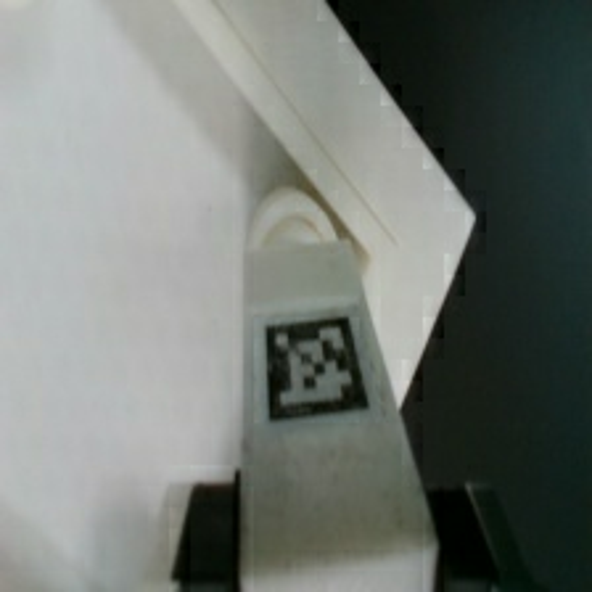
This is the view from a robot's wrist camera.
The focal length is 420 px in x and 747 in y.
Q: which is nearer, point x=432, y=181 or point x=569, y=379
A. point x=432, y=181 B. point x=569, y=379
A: A. point x=432, y=181
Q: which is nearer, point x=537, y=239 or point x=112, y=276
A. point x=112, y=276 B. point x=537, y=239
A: A. point x=112, y=276
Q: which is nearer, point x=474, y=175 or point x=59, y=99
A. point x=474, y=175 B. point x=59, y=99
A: B. point x=59, y=99
